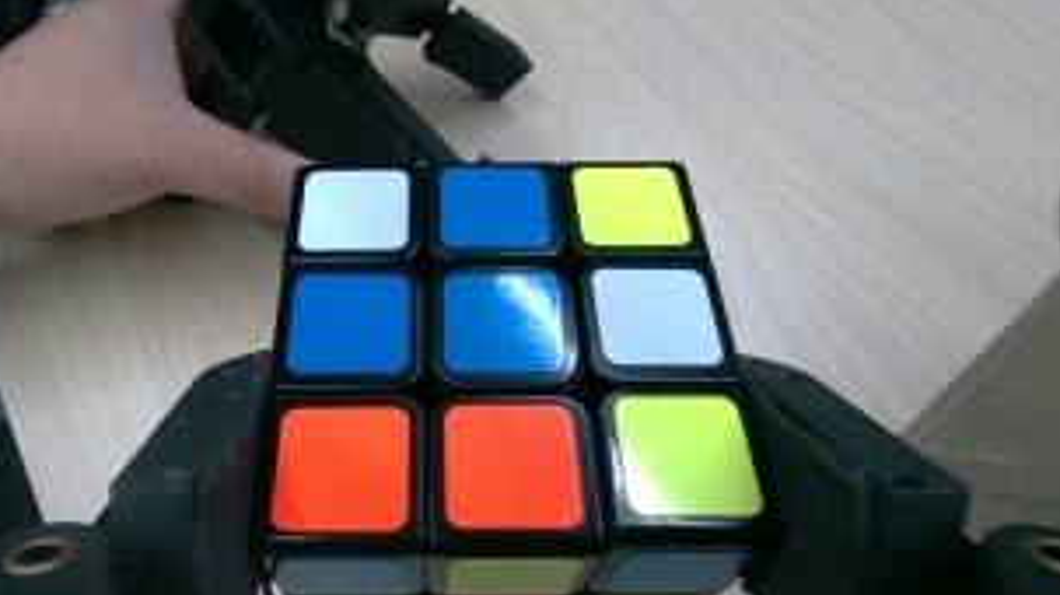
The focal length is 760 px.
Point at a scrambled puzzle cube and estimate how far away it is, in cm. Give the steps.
Location: (512, 369)
Edges: (271, 411), (746, 411)
Size in pixels = 746 - 271 = 475 px
Physical size ≈ 5.4 cm
Depth = focal length × physical size / size in pixels = 760 × 5.4 / 475 = 8.6 cm
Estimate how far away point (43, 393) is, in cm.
26.7
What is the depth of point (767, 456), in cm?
8.4
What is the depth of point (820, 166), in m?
0.301
